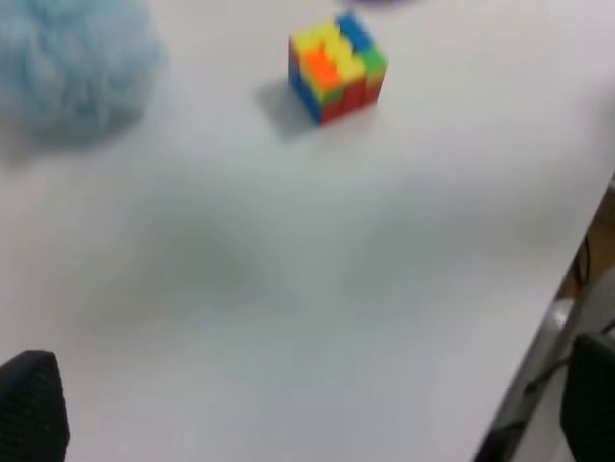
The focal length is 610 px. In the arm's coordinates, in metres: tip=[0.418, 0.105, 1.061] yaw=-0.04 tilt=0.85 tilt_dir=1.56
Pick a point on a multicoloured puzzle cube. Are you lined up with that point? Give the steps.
Multicoloured puzzle cube: at (337, 66)
Spot straight below the gripper: below the image
Gap right in the image ≈ 0.028 m
Gap up in the image ≈ 0.307 m
Image right, in the arm's axes = (cos(yaw), sin(yaw)) = (cos(-0.04), sin(-0.04)) = (0.999, -0.040)
Image up, in the arm's axes = (-sin(yaw), cos(yaw)) = (0.040, 0.999)
Move = gap right * image right + gap up * image up = 0.028 * (0.999, -0.040) + 0.307 * (0.040, 0.999) = (0.040, 0.306) m
Target = tip + move = (0.418, 0.105) + (0.040, 0.306) = (0.458, 0.411) m
Distance to move = sqrt(0.040^2 + 0.306^2) = 0.309 m
Lined up (within 0.02 m)? 0.309 >= 0.02, so no
